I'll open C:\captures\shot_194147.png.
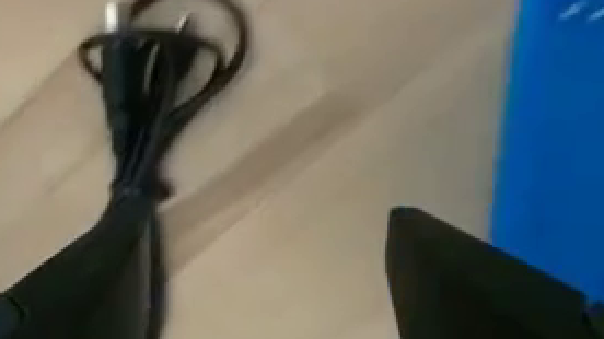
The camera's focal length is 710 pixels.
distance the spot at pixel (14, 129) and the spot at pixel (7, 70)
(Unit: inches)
0.8 inches.
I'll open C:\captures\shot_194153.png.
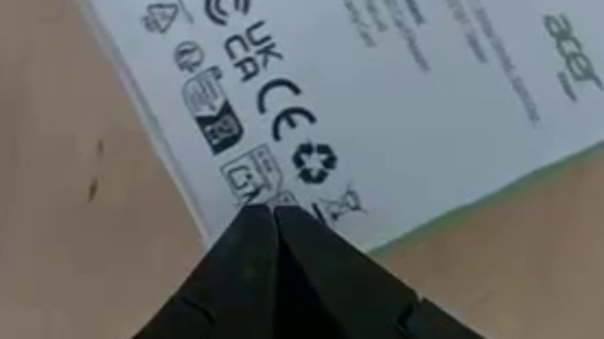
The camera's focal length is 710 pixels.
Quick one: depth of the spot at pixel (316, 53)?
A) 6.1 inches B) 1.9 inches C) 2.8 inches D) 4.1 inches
D
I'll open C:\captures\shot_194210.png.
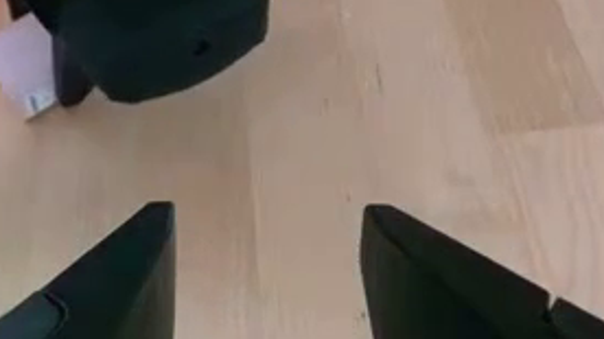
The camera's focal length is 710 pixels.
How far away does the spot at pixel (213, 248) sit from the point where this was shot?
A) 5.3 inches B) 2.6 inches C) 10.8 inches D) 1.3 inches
C
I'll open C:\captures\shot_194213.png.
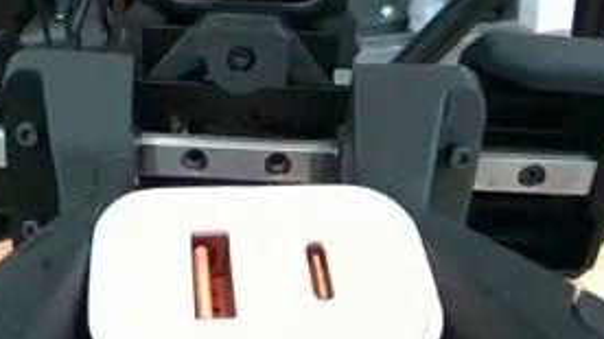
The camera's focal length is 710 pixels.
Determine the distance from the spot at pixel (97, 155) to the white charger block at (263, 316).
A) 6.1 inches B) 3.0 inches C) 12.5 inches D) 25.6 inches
B
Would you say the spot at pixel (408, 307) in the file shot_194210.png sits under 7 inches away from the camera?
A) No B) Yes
B
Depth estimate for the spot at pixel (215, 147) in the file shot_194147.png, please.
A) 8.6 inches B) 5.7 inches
A
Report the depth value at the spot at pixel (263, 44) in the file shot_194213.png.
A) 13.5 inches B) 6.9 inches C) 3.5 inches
B
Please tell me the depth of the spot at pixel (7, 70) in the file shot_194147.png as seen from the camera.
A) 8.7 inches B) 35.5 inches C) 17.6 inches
A
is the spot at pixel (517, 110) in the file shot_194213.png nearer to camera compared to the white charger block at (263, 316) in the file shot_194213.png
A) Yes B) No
B
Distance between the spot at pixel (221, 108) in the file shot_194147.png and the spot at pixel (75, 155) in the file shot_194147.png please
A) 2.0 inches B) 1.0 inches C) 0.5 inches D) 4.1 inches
A
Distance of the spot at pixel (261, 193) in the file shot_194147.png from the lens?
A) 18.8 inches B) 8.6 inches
B
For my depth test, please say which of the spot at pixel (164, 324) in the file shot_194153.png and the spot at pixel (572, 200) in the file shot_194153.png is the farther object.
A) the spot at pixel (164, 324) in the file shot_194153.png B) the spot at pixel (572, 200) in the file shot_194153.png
B
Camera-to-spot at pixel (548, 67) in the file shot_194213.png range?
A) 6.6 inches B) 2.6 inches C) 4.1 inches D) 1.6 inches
A
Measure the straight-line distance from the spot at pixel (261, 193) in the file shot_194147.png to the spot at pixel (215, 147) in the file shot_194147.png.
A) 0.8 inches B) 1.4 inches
A
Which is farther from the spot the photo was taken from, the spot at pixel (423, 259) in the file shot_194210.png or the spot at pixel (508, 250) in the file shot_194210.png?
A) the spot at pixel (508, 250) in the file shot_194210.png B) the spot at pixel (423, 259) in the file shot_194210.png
A
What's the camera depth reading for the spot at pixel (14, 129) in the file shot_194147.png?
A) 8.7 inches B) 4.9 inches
A
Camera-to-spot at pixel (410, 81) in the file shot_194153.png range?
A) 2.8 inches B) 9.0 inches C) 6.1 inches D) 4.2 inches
D
